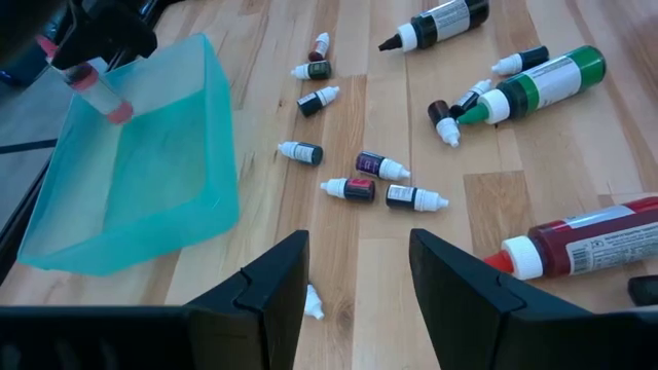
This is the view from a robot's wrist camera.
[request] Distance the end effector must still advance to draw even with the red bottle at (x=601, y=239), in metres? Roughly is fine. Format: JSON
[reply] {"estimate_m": 0.08}
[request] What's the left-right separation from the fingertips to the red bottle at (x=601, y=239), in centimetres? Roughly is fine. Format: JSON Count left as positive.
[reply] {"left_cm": -15}
